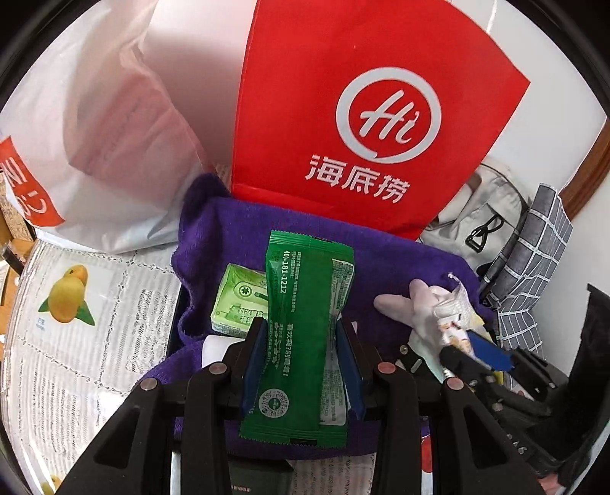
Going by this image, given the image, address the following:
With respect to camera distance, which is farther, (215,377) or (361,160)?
(361,160)

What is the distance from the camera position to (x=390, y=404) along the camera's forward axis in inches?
2.42

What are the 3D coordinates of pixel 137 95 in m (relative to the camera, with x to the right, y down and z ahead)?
(-0.105, -0.109, 0.092)

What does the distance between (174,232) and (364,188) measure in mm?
182

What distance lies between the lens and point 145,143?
4.76 inches

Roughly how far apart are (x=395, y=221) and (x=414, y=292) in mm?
78

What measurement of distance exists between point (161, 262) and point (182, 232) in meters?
0.04

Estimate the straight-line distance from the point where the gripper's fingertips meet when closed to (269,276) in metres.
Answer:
0.03

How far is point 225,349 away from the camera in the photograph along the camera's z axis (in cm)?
13.4

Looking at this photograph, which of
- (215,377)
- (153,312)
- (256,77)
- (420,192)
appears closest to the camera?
(215,377)

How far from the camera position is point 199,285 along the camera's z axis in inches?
6.48

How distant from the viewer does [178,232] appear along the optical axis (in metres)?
0.20

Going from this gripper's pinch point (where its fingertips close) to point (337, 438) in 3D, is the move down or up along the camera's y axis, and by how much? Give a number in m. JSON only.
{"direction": "down", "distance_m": 0.049}

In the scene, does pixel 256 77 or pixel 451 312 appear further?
pixel 451 312

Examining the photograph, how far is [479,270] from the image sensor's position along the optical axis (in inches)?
11.25

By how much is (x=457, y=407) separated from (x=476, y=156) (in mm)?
217

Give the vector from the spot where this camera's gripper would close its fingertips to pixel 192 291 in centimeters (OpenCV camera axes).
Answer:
(-7.8, -1.5, 2.5)

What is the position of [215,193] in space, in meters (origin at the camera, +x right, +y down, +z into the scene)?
(-0.082, -0.068, 0.207)

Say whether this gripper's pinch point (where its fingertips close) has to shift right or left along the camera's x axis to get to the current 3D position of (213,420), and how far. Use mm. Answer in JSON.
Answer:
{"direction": "left", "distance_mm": 25}

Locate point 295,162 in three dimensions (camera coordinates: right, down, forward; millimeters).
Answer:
(-5, -86, 184)

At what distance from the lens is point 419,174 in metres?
0.18

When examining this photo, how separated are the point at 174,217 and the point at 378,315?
22.2cm

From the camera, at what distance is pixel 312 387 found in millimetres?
103

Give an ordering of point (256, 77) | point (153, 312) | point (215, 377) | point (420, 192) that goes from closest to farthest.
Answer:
point (215, 377), point (256, 77), point (153, 312), point (420, 192)

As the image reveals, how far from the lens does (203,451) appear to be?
4.1cm

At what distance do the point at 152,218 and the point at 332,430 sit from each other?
0.664 ft

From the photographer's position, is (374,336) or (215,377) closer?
(215,377)
